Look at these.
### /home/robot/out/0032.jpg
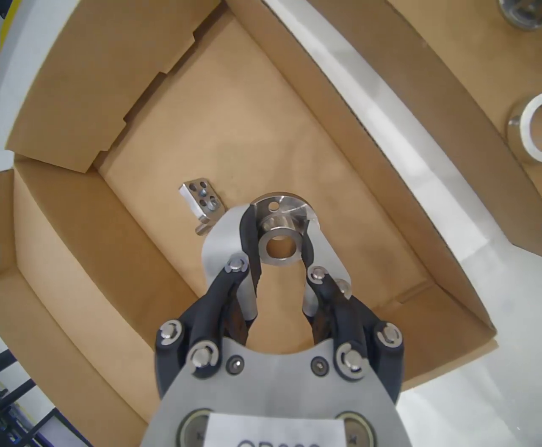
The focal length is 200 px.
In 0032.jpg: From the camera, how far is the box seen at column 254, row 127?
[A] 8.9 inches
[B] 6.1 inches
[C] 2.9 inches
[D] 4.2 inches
B
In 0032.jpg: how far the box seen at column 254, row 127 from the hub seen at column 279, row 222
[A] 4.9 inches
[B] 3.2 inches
B
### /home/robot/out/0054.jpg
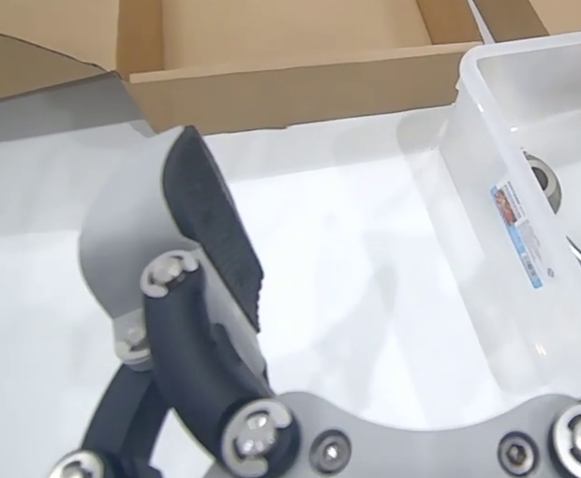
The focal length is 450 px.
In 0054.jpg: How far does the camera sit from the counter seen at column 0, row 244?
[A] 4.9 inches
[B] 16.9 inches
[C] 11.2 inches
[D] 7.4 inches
C
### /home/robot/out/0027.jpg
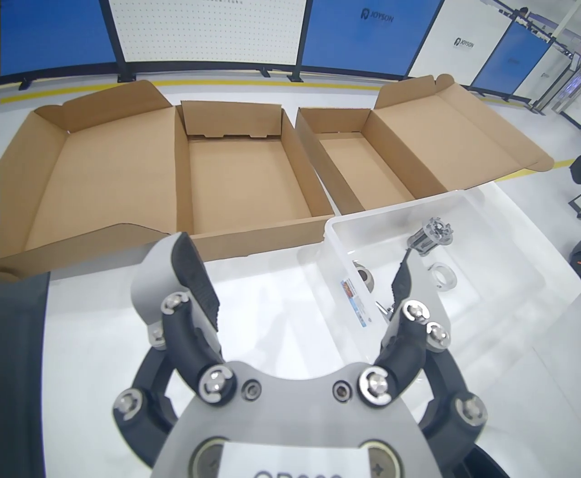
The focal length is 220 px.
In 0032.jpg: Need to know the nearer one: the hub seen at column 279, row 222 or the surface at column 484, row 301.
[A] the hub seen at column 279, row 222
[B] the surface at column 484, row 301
A
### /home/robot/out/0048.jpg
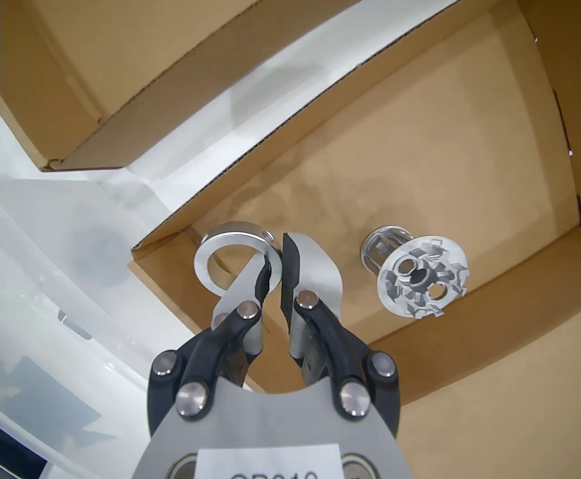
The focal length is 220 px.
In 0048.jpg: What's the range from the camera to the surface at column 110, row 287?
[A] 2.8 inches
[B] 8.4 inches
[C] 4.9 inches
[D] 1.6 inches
B
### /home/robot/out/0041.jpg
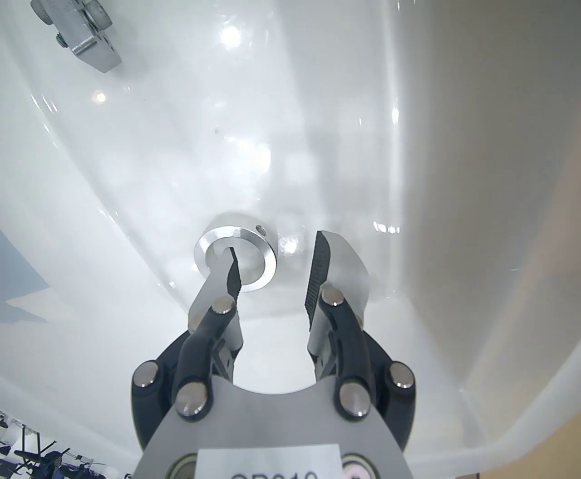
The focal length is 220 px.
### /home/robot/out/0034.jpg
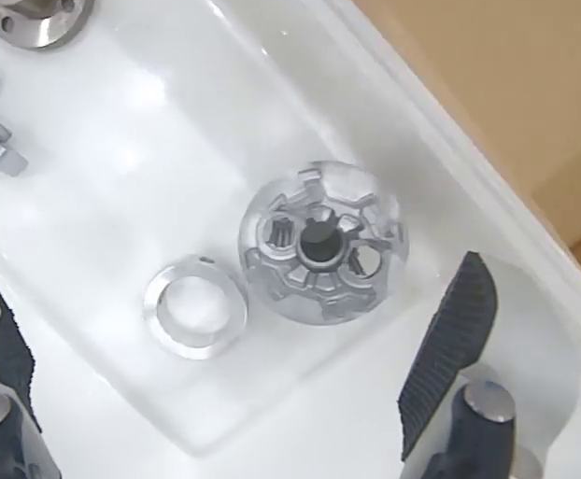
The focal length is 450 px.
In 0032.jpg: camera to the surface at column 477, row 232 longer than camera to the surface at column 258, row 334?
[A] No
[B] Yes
A
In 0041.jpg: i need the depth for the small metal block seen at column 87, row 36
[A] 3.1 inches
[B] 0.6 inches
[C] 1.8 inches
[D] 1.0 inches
A
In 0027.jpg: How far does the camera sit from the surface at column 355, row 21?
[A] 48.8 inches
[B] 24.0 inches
A
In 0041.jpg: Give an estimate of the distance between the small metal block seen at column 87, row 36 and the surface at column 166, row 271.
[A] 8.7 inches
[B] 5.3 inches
B
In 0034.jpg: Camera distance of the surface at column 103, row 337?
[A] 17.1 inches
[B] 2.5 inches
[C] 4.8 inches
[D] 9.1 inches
D
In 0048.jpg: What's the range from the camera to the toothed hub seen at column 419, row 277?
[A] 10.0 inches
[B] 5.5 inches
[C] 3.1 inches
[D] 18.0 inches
B
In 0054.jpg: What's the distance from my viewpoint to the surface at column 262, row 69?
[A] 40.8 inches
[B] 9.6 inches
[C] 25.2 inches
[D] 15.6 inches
B
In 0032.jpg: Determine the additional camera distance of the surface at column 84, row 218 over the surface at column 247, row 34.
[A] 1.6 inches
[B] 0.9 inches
B
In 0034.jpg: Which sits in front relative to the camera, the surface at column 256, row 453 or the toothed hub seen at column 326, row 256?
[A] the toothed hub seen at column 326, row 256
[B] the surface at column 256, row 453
A
